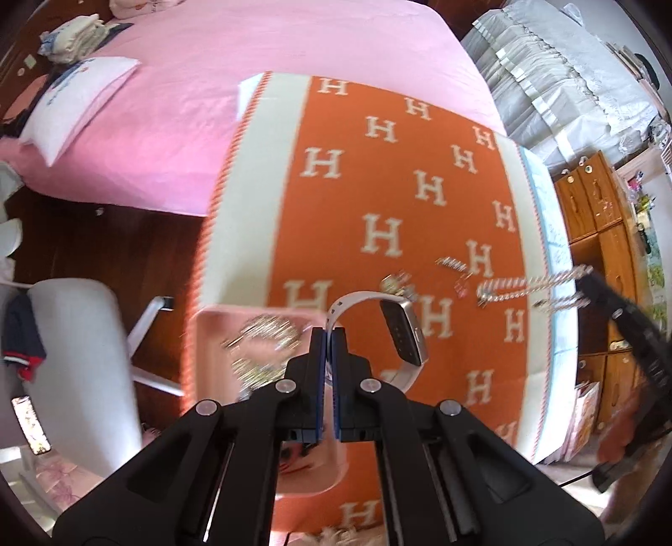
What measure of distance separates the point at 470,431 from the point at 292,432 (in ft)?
0.167

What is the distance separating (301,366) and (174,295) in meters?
0.924

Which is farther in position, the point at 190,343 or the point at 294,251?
the point at 294,251

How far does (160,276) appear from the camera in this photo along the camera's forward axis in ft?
2.712

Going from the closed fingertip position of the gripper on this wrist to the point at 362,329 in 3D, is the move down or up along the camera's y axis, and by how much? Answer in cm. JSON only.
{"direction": "down", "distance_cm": 3.1}

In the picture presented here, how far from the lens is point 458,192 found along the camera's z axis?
329 millimetres

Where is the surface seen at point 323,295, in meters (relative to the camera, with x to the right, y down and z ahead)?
(-0.006, 0.030, 0.259)

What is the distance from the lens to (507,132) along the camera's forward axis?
3.751ft

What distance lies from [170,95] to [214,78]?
0.120 metres

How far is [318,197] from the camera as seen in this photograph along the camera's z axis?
0.286 meters

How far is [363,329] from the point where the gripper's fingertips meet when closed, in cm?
13.4

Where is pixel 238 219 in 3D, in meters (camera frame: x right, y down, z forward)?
(-0.097, -0.048, 0.263)

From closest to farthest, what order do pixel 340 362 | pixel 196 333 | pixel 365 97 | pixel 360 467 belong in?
1. pixel 340 362
2. pixel 196 333
3. pixel 360 467
4. pixel 365 97

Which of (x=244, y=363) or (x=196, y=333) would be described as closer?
(x=196, y=333)

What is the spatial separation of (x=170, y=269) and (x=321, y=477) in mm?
901

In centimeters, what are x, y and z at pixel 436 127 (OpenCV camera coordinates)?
(17.8, -23.0, 36.2)

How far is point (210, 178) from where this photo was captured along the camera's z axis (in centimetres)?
48.1

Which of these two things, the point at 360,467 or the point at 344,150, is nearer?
the point at 360,467

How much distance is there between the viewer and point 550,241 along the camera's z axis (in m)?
0.360

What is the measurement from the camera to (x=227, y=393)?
0.701ft

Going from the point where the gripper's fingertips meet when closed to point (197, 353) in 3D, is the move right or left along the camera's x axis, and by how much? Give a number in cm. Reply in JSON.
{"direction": "left", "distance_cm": 11.2}

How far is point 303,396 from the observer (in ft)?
0.246

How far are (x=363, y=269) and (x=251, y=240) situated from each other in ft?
0.399

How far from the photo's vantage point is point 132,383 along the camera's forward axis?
14.31 inches

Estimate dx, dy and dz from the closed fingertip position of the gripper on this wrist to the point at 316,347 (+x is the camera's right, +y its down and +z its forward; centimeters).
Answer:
(-0.5, -0.2, -3.2)

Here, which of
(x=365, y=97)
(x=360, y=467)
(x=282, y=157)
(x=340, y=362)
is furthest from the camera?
(x=365, y=97)

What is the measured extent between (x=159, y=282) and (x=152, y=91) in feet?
2.188
